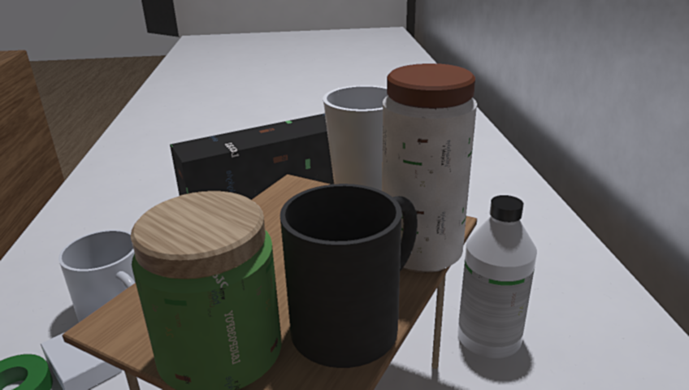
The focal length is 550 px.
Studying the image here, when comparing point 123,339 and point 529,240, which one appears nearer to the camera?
point 123,339

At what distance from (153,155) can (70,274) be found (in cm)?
49.6

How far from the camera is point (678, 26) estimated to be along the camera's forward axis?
2.104 ft

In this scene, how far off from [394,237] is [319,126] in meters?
0.404

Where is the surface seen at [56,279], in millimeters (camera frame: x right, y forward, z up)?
(-367, 698, -108)

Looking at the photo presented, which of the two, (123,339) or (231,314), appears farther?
(123,339)

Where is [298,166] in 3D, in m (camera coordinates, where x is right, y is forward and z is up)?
(-0.057, 0.681, 0.036)

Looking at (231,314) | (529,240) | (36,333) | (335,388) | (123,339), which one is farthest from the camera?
(36,333)

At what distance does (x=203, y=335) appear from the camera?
29.0 centimetres

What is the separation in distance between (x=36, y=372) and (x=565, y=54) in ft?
2.863

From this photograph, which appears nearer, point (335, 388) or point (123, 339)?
point (335, 388)

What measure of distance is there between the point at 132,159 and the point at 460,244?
0.786 metres

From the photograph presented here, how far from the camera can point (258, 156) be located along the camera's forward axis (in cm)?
64.9

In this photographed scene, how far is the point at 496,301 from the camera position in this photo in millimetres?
529

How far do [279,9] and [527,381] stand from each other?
173.2 cm

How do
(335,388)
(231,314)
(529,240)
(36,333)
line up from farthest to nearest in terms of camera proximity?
1. (36,333)
2. (529,240)
3. (335,388)
4. (231,314)

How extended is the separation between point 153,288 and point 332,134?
20.9 centimetres

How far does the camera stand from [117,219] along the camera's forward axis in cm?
82.9

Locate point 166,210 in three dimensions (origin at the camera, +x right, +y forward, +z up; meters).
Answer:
(-0.101, 0.311, -0.009)

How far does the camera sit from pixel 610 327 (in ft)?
1.967

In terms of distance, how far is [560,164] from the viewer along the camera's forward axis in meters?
0.961

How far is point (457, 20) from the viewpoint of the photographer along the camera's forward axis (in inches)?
59.76

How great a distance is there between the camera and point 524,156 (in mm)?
1115
